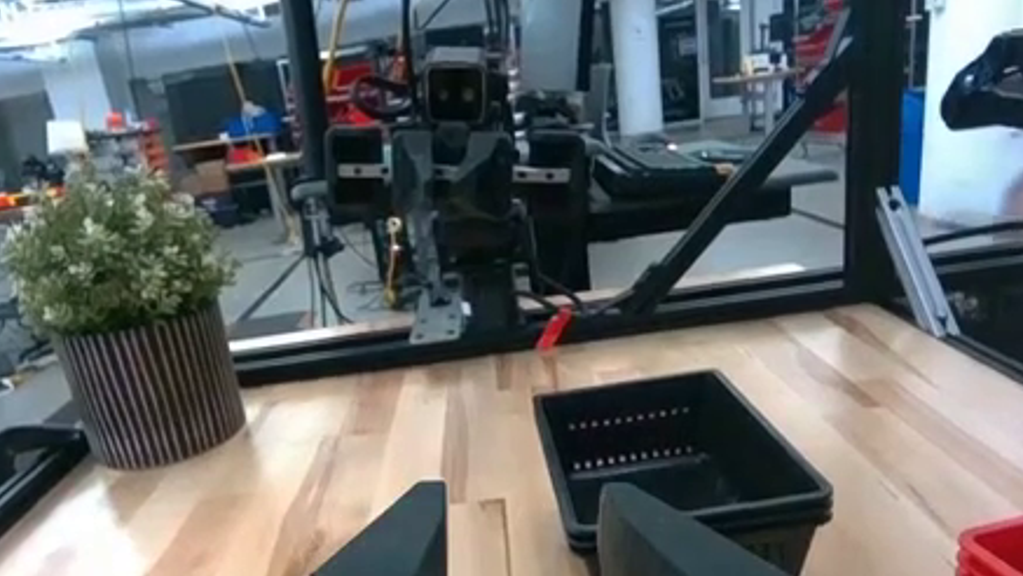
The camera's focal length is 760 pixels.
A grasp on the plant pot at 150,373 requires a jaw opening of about 11 cm.
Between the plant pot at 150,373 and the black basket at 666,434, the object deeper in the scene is the plant pot.
